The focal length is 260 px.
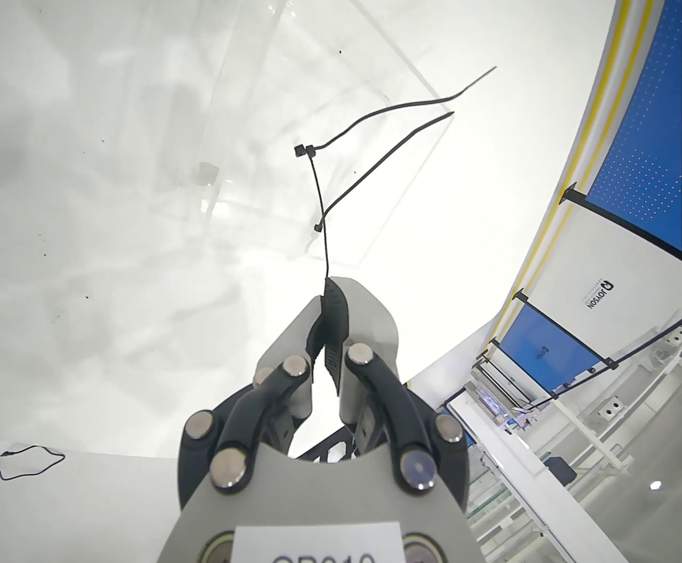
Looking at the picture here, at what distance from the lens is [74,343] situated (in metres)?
0.15

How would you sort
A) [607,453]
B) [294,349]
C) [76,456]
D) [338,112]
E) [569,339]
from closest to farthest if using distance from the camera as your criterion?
[294,349], [338,112], [76,456], [569,339], [607,453]

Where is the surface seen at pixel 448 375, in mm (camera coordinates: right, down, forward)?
(1703, 1352, 3774)

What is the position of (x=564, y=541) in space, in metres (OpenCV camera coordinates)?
(3.150, 3.451, 3.072)

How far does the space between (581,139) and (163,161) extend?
233.0 centimetres

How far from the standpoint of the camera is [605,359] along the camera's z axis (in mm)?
2353

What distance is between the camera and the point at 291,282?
0.671ft

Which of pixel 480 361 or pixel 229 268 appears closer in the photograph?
pixel 229 268

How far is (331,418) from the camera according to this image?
47.4 cm

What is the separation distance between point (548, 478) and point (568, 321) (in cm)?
283.6

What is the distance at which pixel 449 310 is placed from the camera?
1.391ft

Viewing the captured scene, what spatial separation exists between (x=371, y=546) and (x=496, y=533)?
619.5 centimetres

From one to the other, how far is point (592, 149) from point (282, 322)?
7.811ft

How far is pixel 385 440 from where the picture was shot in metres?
0.07

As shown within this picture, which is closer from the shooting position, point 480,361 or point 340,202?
point 340,202

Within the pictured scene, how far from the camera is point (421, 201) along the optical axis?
21.6cm

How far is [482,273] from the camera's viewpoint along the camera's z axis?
15.32 inches
